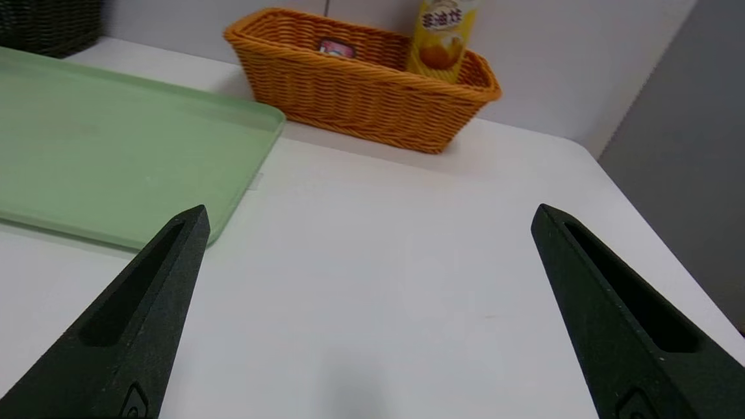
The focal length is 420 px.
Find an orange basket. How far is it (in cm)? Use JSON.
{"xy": [353, 96], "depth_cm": 44.2}
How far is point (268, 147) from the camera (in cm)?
41.3
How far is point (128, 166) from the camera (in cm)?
35.5
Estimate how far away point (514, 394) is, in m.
0.241
